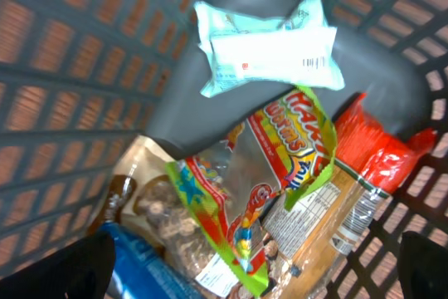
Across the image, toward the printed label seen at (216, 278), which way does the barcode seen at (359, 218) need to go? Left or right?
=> left
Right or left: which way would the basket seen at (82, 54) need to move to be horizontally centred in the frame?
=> right
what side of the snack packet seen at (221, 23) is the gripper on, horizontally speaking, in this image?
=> right
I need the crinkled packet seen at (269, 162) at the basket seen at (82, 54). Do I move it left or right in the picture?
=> left
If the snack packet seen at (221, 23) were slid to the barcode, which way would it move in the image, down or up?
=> down
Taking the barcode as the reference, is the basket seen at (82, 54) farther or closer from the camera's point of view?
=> closer
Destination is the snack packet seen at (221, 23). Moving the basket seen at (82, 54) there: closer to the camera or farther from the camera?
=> farther
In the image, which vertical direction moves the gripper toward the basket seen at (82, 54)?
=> up
